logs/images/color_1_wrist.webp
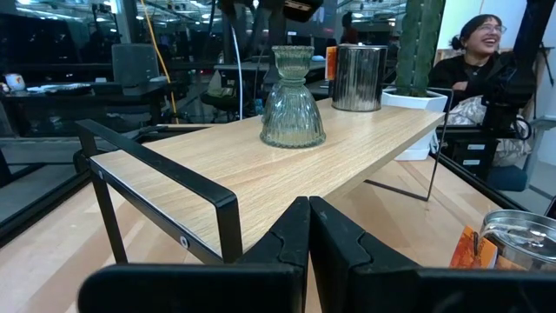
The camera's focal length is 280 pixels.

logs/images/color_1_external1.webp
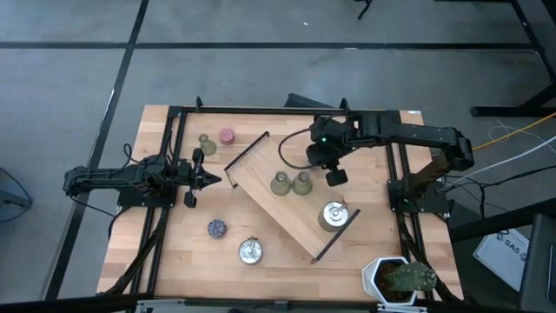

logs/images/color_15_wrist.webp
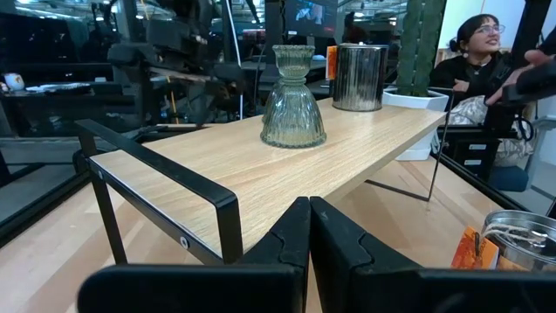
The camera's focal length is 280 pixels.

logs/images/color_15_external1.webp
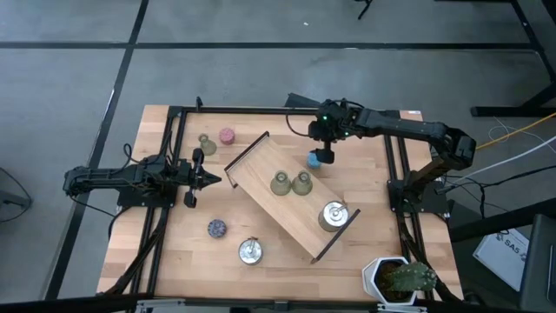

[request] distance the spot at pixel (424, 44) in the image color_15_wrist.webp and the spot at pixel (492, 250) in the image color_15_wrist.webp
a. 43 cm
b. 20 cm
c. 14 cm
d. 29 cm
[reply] a. 43 cm
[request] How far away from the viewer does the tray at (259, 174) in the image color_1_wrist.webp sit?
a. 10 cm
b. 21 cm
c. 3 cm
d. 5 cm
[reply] b. 21 cm
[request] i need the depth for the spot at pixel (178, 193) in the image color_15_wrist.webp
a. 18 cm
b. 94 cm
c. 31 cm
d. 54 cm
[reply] a. 18 cm
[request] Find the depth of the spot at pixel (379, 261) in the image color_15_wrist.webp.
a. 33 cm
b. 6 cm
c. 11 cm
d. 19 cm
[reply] b. 6 cm
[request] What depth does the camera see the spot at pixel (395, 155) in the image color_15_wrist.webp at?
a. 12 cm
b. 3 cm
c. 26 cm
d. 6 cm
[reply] c. 26 cm
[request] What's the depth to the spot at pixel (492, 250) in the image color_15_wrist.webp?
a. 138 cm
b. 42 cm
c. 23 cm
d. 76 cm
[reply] c. 23 cm
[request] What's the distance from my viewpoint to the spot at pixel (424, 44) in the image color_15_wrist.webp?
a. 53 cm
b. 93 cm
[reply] a. 53 cm
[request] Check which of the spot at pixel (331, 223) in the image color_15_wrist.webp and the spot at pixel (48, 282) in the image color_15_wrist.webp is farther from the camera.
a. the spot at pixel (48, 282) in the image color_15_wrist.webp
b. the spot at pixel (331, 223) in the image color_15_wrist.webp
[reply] a. the spot at pixel (48, 282) in the image color_15_wrist.webp
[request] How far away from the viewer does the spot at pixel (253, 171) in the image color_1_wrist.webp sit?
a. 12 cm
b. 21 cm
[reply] b. 21 cm
